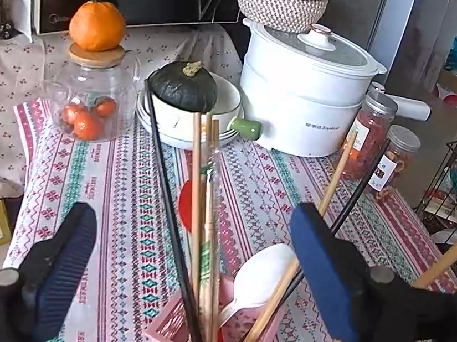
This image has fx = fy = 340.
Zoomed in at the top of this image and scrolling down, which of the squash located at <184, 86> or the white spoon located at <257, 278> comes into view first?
the squash
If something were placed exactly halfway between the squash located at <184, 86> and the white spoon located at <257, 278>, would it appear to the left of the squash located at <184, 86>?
no
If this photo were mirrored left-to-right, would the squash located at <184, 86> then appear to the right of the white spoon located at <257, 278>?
yes
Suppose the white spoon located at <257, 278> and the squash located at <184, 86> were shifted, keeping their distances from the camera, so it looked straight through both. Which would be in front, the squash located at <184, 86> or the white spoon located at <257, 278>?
the white spoon
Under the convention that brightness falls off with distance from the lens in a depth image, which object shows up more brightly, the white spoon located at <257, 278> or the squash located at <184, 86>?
the white spoon
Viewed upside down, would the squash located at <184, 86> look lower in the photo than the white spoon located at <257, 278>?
yes
